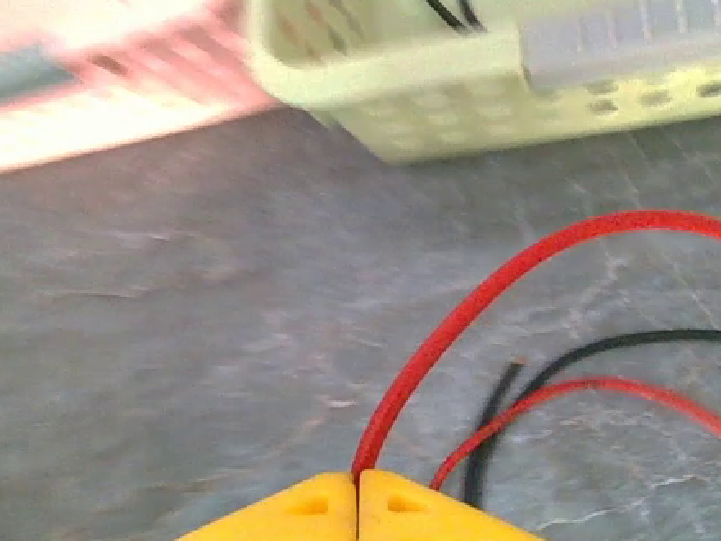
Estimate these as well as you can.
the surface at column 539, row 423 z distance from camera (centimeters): 20
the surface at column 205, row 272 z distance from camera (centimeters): 25
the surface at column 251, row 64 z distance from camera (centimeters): 15
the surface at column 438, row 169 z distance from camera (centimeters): 22
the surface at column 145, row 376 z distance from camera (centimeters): 25
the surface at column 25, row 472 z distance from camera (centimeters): 26
